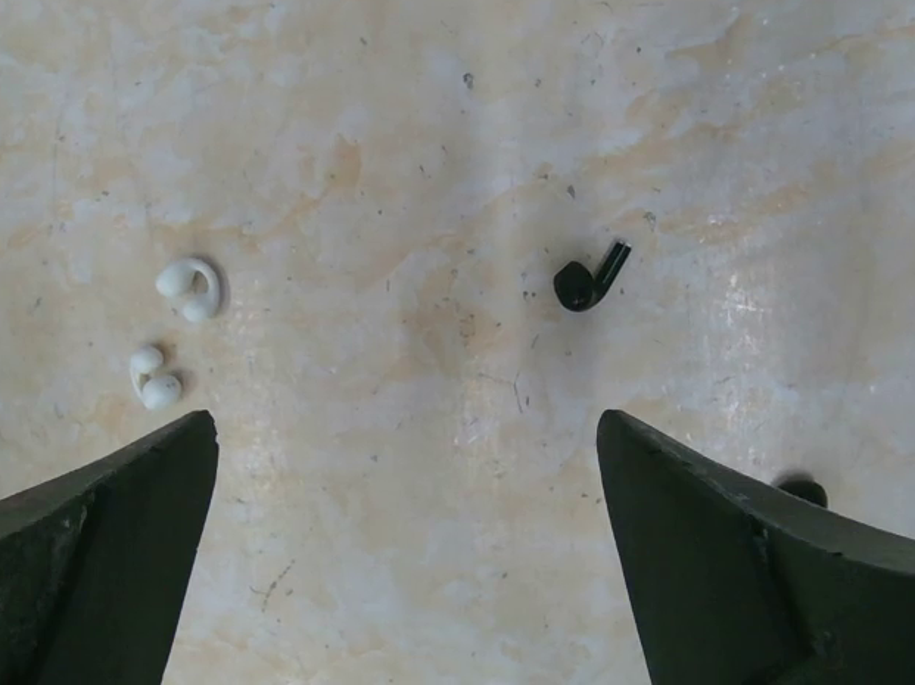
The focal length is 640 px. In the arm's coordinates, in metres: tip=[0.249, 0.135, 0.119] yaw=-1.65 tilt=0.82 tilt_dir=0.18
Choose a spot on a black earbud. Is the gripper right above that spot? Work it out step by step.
Black earbud: at (581, 290)
Spot straight below the gripper: (480, 365)
Error right in the picture ~ 0.038 m
Error up in the picture ~ 0.030 m
Picture right, in the arm's axes = (cos(yaw), sin(yaw)) = (cos(-1.65), sin(-1.65)) = (-0.079, -0.997)
Picture up, in the arm's axes = (-sin(yaw), cos(yaw)) = (0.997, -0.079)
Move = error right * picture right + error up * picture up = 0.038 * (-0.079, -0.997) + 0.030 * (0.997, -0.079) = (0.027, -0.040) m
Target = tip + move = (0.249, 0.135) + (0.027, -0.040) = (0.276, 0.095) m
Distance to move = sqrt(0.027**2 + (-0.040)**2) = 0.048 m
Lined up (within 0.02 m)? 0.048 >= 0.02, so no
